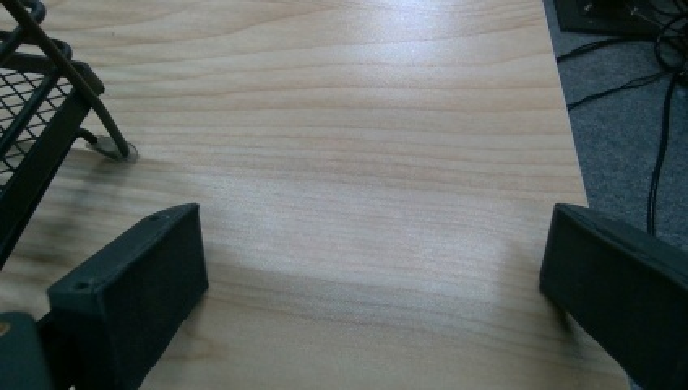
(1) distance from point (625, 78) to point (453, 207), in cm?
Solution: 104.6
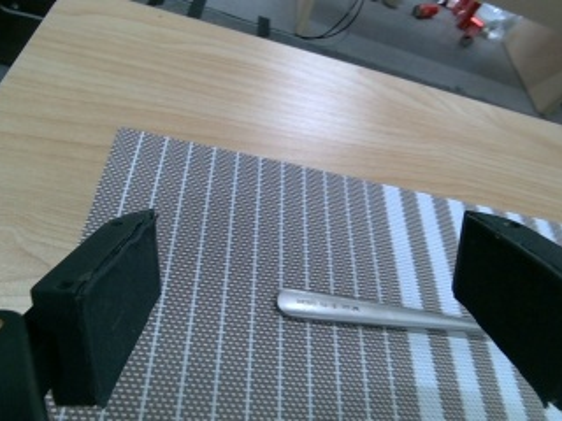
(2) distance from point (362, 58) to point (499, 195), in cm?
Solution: 146.6
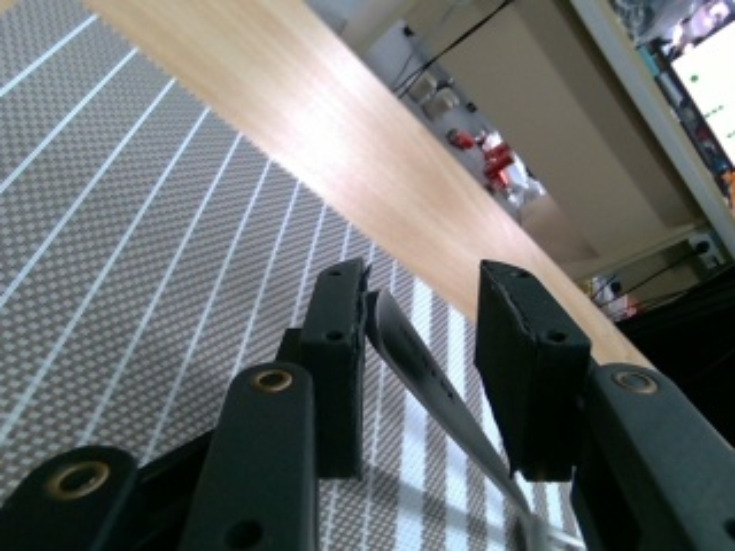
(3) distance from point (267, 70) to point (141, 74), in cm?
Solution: 6.0
